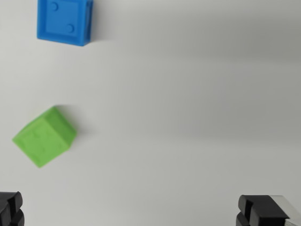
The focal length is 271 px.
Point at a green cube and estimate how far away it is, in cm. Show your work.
Location: (44, 136)
Endpoints: (26, 154), (67, 120)
Span in pixels = √((67 − 26)² + (154 − 120)²) = 53 px
Actual span ≈ 7.4 cm
Depth = focal length × actual span / span in pixels = 271 × 7.4 / 53 = 37.8 cm
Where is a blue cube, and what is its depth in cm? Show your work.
Location: (65, 20)
Endpoints: (36, 21), (91, 23)
Span in pixels = √((91 − 36)² + (23 − 21)²) = 55 px
Actual span ≈ 6.4 cm
Depth = focal length × actual span / span in pixels = 271 × 6.4 / 55 = 31.5 cm
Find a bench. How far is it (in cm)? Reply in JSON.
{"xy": [190, 123], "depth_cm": 40.7}
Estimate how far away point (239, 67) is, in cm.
37.8
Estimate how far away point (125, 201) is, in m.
0.457
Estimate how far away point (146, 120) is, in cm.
40.5
